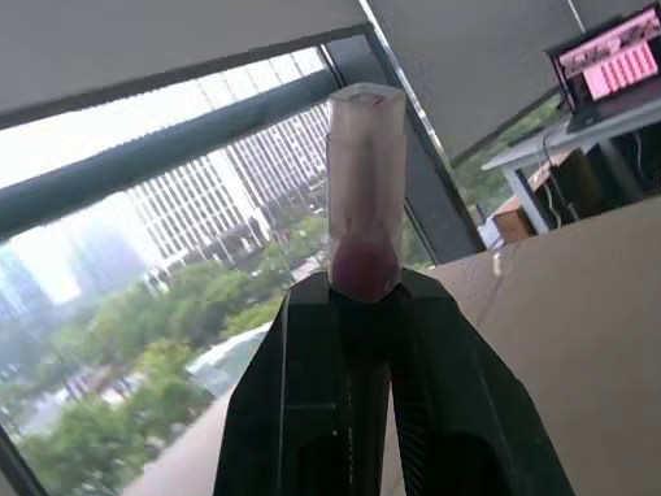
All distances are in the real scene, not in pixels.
What is the direct line distance between the spot at (161,223) and the spot at (390,168)? No need to be exact. Reply in plain English.
Answer:
It's about 143 cm.
Along the viewing direction, how far away is the spot at (391,178)? No need to be exact. Reply in plain English.
Answer:
It's roughly 8 cm from the lens.
Estimate the distance between the camera and the spot at (340,264). No need to be exact. Reply in plain English.
Answer:
Maybe 8 cm.
Measure how far the spot at (440,292) and the spot at (391,178) are from each other. No need to be exact. Reply in plain English.
Answer:
About 2 cm, straight-line.
What's the depth to the spot at (390,168)? No need to be exact. Reply in plain English.
Answer:
Depth: 8 cm.
